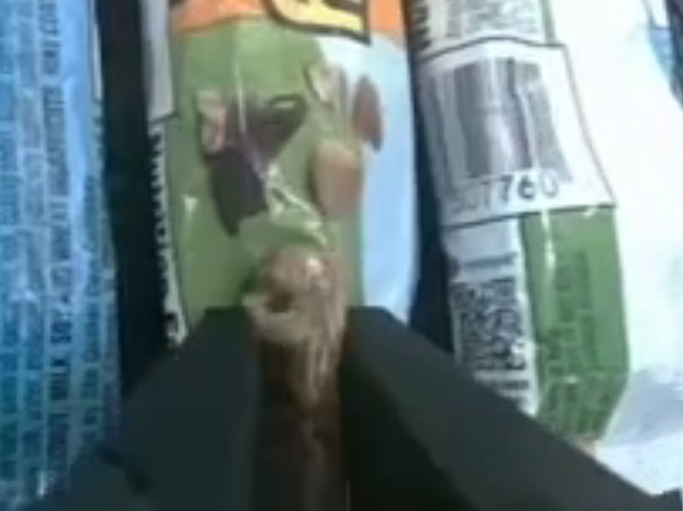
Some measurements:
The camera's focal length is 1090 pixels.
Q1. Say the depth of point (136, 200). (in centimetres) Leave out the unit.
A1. 11.7

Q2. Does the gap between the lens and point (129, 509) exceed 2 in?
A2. Yep

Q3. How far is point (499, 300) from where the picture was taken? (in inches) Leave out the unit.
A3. 4.7

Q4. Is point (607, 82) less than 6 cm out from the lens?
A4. Nope

